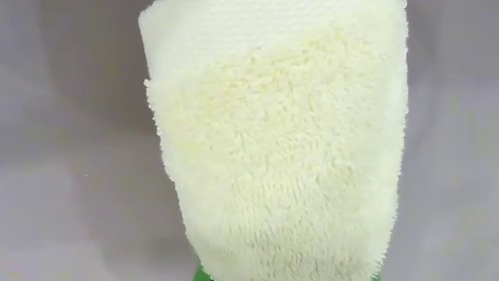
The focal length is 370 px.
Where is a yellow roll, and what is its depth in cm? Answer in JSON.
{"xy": [284, 170], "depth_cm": 9.6}
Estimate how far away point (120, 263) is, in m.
0.163
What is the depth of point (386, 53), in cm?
8.8
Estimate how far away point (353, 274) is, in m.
0.112
